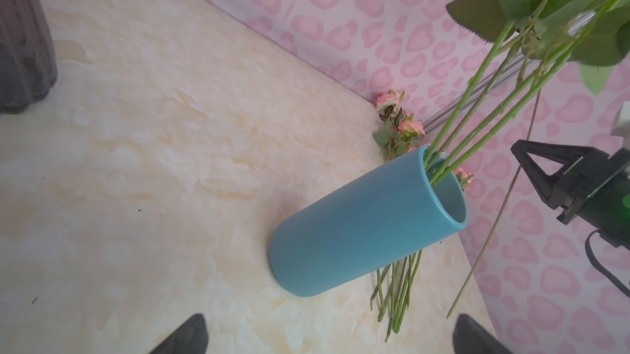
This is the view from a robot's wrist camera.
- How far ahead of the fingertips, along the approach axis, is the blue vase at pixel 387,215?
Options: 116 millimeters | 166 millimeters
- 116 millimeters
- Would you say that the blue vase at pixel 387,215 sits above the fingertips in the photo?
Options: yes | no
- yes
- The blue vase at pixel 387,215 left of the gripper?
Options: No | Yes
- No
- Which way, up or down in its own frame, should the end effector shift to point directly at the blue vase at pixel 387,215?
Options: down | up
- down
